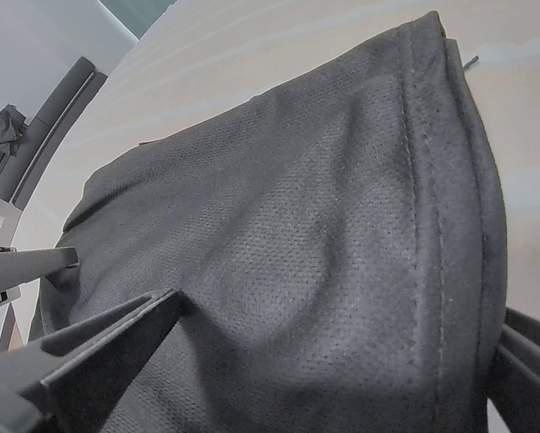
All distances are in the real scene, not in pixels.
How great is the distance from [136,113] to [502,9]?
395mm

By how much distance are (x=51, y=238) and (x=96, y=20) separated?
2.244m

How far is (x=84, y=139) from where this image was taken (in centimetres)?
45.8

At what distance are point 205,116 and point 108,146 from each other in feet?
0.683

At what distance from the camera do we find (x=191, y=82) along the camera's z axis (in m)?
0.260

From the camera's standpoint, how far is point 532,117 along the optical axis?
0.233 feet

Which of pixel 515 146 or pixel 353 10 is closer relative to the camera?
pixel 515 146

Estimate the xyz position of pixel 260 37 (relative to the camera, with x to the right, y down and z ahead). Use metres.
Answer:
(-0.012, -0.171, 0.221)

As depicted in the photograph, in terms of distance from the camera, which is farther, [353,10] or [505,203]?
[353,10]

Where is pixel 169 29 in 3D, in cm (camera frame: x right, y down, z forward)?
(-25.1, -42.7, 51.5)

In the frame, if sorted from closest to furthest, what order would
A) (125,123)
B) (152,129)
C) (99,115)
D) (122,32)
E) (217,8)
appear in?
(152,129) → (125,123) → (217,8) → (99,115) → (122,32)

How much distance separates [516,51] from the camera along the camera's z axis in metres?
0.079

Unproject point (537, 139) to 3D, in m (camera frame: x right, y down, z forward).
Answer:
(0.101, -0.024, 0.069)

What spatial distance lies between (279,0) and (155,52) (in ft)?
1.123

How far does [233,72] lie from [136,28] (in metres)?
2.360

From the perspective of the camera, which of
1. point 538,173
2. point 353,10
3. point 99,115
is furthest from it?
point 99,115

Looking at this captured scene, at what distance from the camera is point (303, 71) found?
160mm

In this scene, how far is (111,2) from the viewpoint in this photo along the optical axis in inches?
60.29

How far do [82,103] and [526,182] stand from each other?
233.7 cm

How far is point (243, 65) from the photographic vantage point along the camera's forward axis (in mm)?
211

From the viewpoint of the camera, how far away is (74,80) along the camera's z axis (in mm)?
1594

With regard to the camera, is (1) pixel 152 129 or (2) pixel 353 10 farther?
(1) pixel 152 129

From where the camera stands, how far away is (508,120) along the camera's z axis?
3.03 inches
